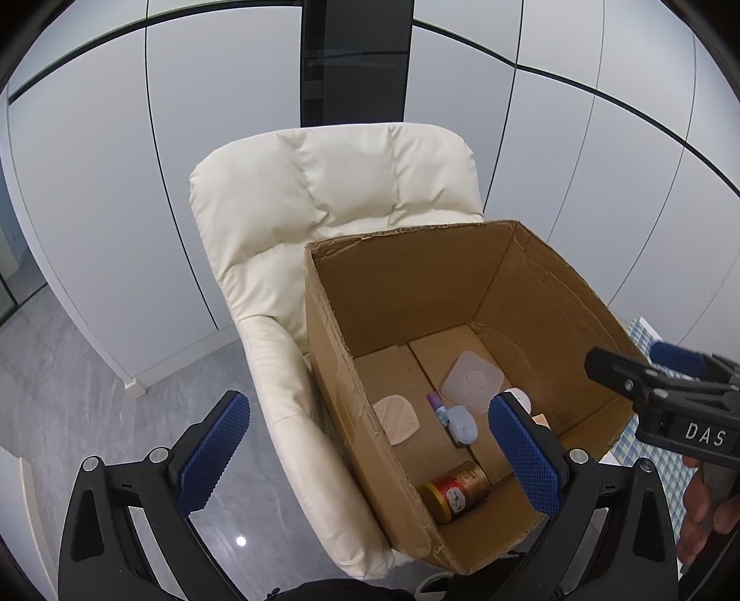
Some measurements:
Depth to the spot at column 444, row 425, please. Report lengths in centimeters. Its depth is about 35.3 centimeters.
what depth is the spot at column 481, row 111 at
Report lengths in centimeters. It's about 101.8 centimeters away.
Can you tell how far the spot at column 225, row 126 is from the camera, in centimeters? I'd estimate 52.3 centimeters.
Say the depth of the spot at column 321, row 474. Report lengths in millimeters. Depth: 211 millimeters.
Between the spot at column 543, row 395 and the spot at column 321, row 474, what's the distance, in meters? That's roughly 0.339 meters.
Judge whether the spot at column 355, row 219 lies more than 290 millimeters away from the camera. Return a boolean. True
